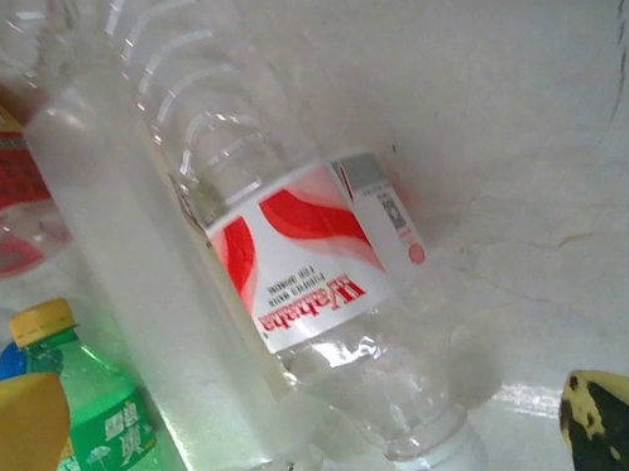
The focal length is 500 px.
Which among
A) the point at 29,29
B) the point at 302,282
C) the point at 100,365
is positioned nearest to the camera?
the point at 302,282

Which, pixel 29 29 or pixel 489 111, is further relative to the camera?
pixel 29 29

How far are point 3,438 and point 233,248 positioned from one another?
0.097m

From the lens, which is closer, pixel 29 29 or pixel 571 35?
pixel 571 35

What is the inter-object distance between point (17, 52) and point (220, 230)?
0.128 meters

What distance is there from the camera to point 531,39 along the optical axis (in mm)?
171

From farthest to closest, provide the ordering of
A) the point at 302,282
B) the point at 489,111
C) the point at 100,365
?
the point at 100,365, the point at 489,111, the point at 302,282

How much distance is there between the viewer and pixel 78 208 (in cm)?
20.4

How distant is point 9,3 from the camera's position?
0.208 metres

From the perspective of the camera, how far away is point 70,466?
0.236 meters

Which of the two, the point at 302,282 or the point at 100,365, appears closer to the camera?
the point at 302,282

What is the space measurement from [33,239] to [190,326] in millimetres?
127

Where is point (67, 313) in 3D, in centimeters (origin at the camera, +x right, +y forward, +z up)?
(-13.3, 26.6, -4.2)

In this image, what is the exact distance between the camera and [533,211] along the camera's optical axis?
0.599 feet

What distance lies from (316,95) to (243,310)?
0.094 m

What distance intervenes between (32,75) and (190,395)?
0.151 m

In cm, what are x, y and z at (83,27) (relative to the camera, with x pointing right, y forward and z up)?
(-10.5, 21.7, 9.5)

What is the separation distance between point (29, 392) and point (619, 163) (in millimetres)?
181

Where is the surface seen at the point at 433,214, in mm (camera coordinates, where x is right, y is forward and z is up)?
(47, 198, 9)

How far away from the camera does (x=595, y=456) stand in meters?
0.086

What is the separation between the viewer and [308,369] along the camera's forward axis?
0.168 meters

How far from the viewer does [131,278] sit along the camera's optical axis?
0.201 m

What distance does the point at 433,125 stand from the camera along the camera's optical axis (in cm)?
19.1
